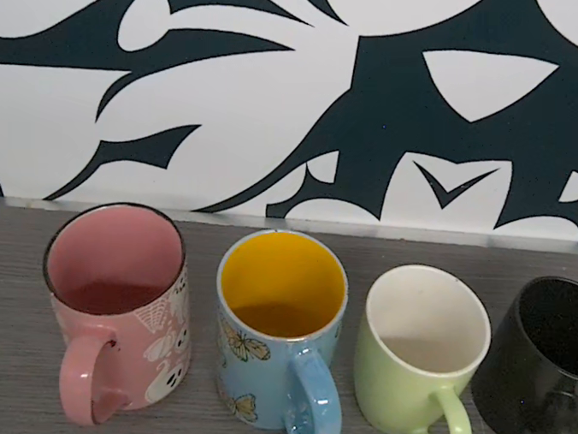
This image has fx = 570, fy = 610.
Camera distance of the spot at (547, 108) in cm? Just the number. 51.7
Where along the depth axis is the spot at (52, 167), counting from the camera in cm? Just the number. 56.4
Depth reading at the spot at (288, 188) in cm? Just the number. 57.7
Which one is less deep in the scene, the spot at (219, 187) or the spot at (119, 362)? spot at (119, 362)
Checking: how far is the spot at (457, 383) from the spot at (219, 187) in cm? Just the number. 30.9
Where along the depth axis is the spot at (457, 383), counting from the camera in cm? Just the number. 35.6
Distance of the spot at (52, 167) relative to the spot at (288, 188) in cm? Just the number. 23.1
